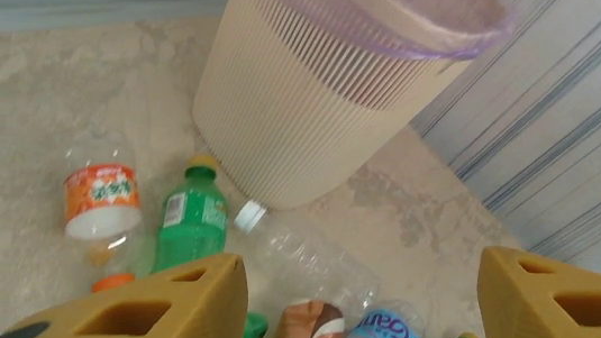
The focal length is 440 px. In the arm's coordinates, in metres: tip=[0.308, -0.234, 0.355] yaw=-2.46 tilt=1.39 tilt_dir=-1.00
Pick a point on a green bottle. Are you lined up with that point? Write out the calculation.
Green bottle: at (193, 231)
Where the gripper would land if lowered straight down: below the picture
Gap right in the picture ≈ -0.004 m
Gap up in the picture ≈ 0.182 m
Picture right, in the arm's axes = (cos(yaw), sin(yaw)) = (cos(-2.46), sin(-2.46)) = (-0.777, -0.630)
Picture up, in the arm's axes = (-sin(yaw), cos(yaw)) = (0.630, -0.777)
Move = gap right × picture right + gap up × picture up = -0.004 × (-0.777, -0.630) + 0.182 × (0.630, -0.777) = (0.118, -0.139) m
New position = tip + move = (0.308, -0.234) + (0.118, -0.139) = (0.426, -0.373) m
Length of the move = √(0.118² + (-0.139)²) = 0.182 m
Lined up (within 0.02 m)? 0.182 ≥ 0.02, so no
